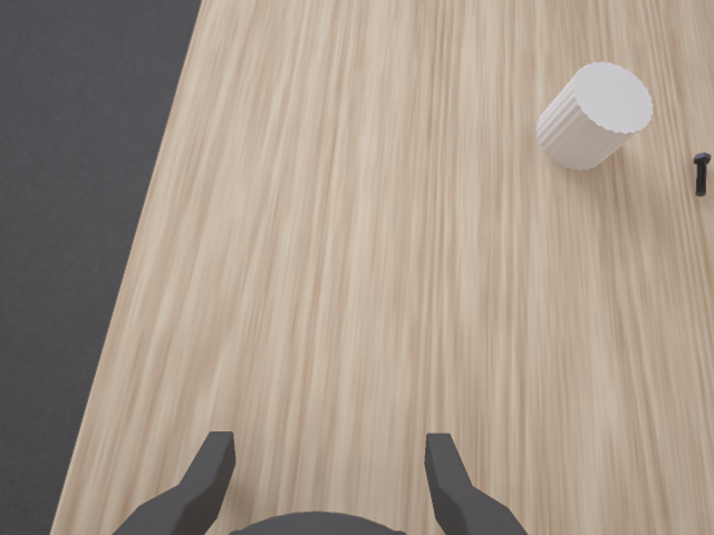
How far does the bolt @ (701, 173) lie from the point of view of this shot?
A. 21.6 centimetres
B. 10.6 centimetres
A
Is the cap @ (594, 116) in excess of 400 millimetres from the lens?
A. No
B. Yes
A
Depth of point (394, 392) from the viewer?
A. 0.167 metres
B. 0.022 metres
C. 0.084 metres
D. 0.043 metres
A
